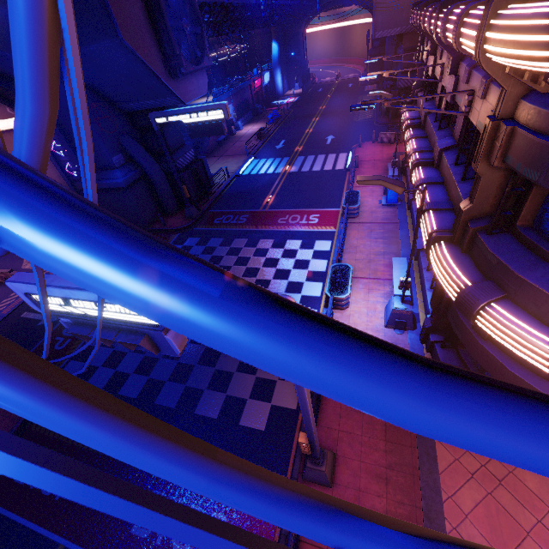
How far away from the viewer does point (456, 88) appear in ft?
29.5

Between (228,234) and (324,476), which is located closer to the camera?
(324,476)

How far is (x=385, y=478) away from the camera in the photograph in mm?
7688

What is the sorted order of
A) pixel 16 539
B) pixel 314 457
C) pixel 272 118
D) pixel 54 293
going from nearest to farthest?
1. pixel 54 293
2. pixel 314 457
3. pixel 16 539
4. pixel 272 118

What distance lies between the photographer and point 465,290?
6195mm

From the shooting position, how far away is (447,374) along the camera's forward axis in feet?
2.29

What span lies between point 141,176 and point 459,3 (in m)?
19.9

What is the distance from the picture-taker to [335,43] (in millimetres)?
74188

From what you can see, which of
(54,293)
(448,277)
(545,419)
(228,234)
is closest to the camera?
(545,419)

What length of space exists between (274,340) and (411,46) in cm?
3808

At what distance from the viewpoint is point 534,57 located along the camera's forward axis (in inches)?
149

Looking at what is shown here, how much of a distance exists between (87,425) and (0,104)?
26.2 metres

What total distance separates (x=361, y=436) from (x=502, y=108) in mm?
9031

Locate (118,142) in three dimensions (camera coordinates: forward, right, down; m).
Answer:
(19.00, -10.78, -9.11)

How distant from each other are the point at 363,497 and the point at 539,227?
7.89 metres

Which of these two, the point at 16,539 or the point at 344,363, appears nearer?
the point at 344,363

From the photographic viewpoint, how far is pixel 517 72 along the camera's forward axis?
4953 millimetres

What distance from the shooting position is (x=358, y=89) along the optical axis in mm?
47062

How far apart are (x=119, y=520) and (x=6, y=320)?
1445 centimetres

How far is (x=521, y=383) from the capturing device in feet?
20.7

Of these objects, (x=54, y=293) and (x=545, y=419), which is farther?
(x=54, y=293)

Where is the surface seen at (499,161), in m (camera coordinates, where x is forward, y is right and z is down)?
(5.55, 4.56, -2.28)

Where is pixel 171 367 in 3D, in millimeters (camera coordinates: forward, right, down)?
(11797, -4442, 4000)
